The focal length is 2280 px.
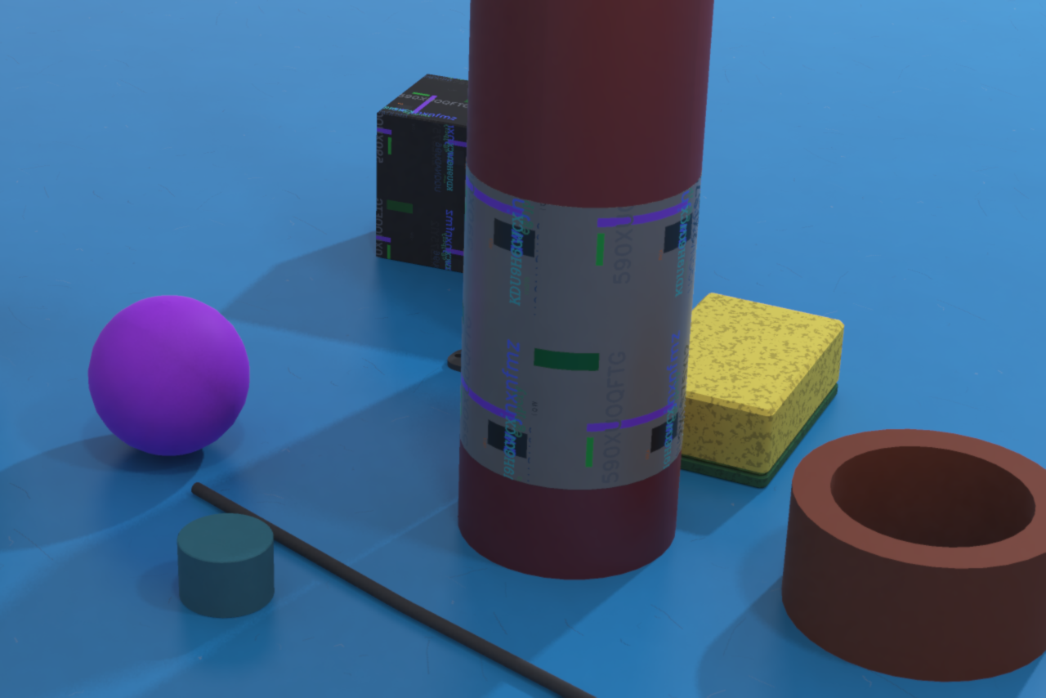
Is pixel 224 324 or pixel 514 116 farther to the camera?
pixel 224 324

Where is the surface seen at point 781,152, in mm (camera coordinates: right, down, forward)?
(147, -112, 1301)

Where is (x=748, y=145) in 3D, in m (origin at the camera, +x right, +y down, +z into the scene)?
(0.130, -0.116, 1.309)

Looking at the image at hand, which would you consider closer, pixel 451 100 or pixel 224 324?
pixel 224 324

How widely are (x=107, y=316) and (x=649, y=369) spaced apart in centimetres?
33.3

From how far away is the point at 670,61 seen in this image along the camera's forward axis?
798mm

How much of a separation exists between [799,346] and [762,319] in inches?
1.14

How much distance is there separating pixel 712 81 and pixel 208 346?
1.847 feet

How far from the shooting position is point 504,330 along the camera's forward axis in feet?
2.770

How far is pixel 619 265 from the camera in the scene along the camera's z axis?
82.4 cm

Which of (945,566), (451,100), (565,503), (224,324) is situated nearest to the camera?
(945,566)

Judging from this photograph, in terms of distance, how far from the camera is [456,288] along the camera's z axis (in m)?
1.119

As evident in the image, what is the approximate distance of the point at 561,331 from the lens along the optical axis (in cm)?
83.4

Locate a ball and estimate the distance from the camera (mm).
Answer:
[168, 375], 918 mm

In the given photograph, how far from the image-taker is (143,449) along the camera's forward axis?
94.1cm

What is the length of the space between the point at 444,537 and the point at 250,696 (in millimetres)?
130

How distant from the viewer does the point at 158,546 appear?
0.892 metres

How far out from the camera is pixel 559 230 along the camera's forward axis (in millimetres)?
817
